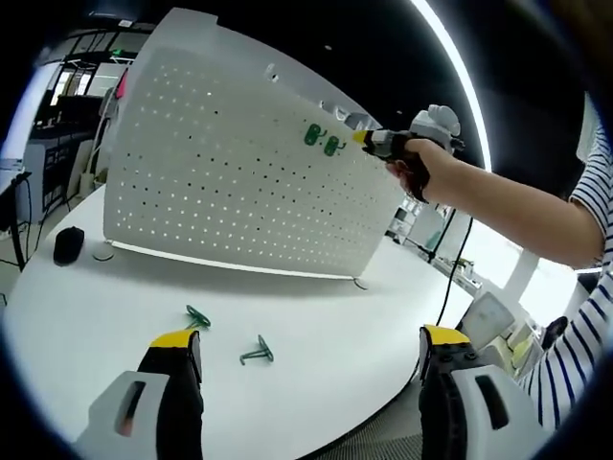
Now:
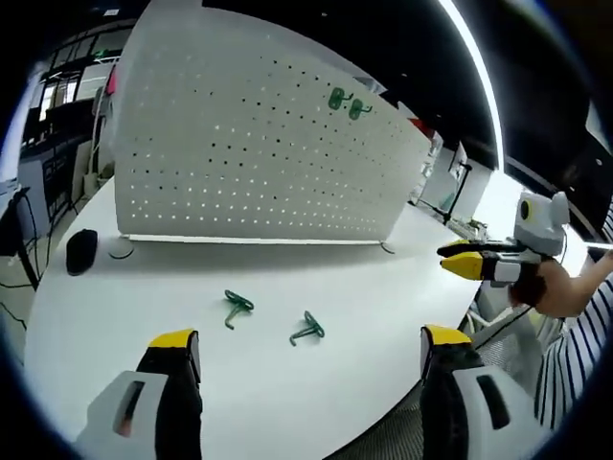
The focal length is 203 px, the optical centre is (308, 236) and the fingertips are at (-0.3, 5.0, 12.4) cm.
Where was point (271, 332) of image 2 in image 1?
[224, 349]
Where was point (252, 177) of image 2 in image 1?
[227, 205]
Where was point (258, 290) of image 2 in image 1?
[218, 309]
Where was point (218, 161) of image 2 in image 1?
[198, 187]
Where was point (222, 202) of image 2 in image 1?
[197, 225]
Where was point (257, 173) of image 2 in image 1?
[231, 202]
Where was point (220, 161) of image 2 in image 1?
[200, 187]
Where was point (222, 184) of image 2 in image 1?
[199, 209]
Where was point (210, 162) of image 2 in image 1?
[190, 187]
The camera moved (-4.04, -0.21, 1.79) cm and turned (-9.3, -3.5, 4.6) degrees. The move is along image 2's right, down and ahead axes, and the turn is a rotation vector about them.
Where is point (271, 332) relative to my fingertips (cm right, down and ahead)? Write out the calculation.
Match in image 1: (224, 349)
Lens distortion: too large to triangulate
Depth ~ 23.9 cm
Right of the camera ~ -4.7 cm
Down from the camera ~ 12.4 cm
Offset = (right, down, depth) - fingertips = (-4.7, 12.4, 23.9) - (-0.3, 5.0, 12.4) = (-4.4, 7.4, 11.5) cm
Between the fingers? no
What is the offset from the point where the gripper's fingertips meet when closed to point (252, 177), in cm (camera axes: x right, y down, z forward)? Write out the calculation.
Match in image 1: (227, 205)
Lens distortion: too large to triangulate
Depth ~ 32.5 cm
Right of the camera ~ -9.4 cm
Down from the camera ~ -9.9 cm
Offset = (right, down, depth) - fingertips = (-9.4, -9.9, 32.5) - (-0.3, 5.0, 12.4) = (-9.1, -14.9, 20.1) cm
Between the fingers? no
